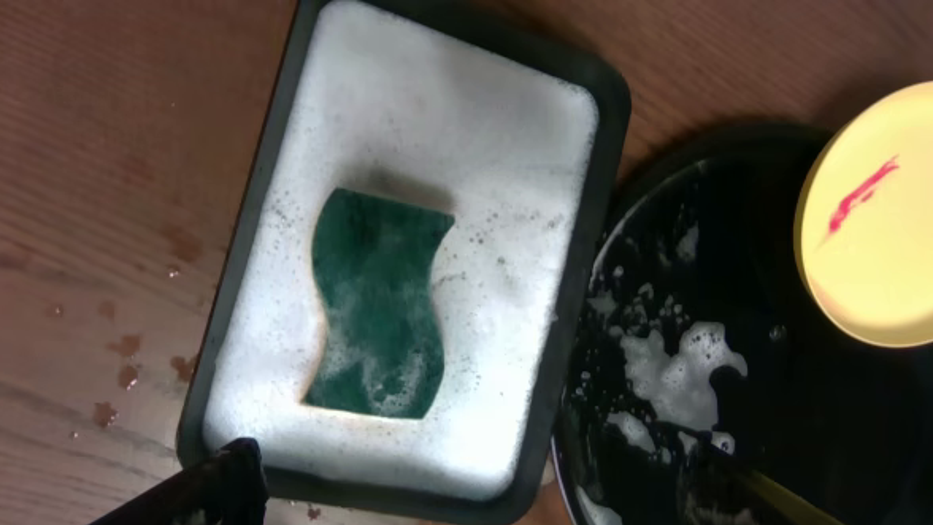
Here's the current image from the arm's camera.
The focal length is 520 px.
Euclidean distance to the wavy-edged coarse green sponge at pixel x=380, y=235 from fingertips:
0.197m.
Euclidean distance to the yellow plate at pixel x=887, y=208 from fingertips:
0.420m.
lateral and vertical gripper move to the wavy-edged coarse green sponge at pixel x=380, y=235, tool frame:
Left 0.049m and down 0.026m.
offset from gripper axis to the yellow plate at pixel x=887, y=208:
Right 0.303m and down 0.041m.
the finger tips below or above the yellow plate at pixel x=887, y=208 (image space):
Below.
